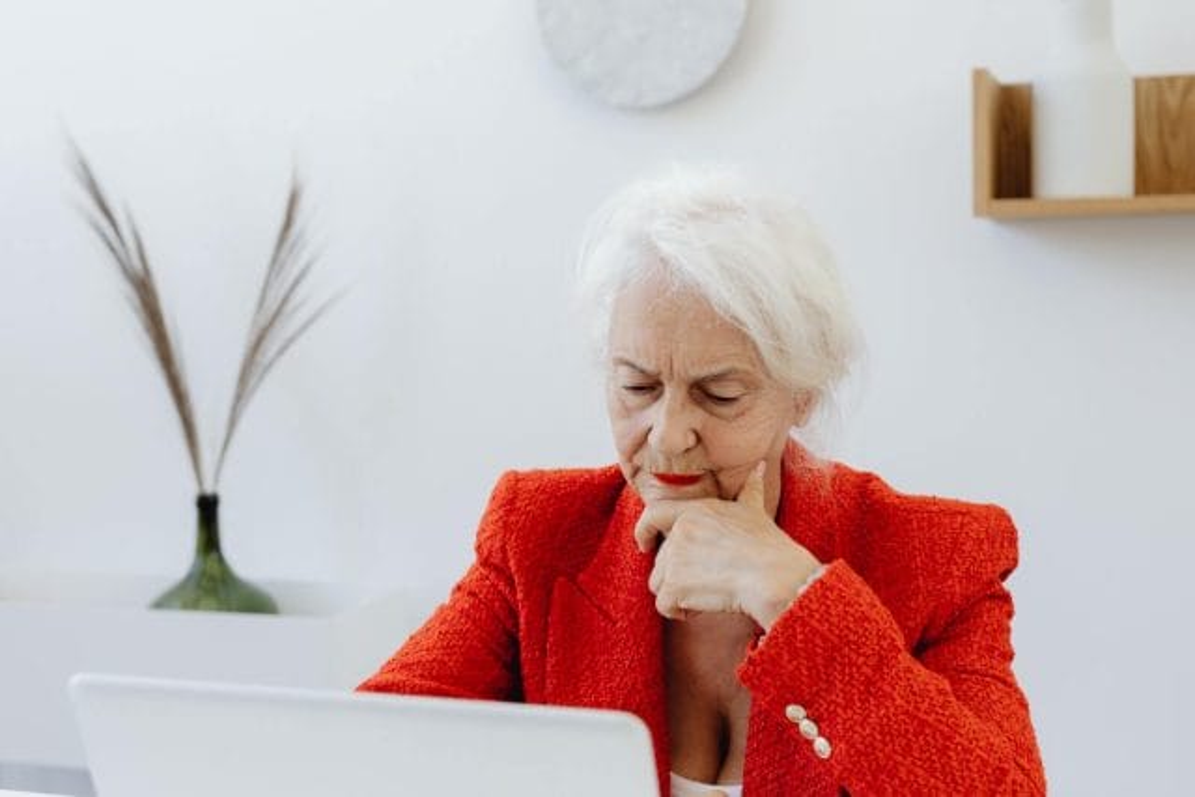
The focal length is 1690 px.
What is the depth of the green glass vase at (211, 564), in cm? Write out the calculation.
Endpoints: (150, 605), (278, 605)
True size: about 20.0 cm
Apparent size = 278 - 150 = 128 px
Depth = focal length * true size / apparent size = 1690 * 20.0 / 128 = 264.1 cm
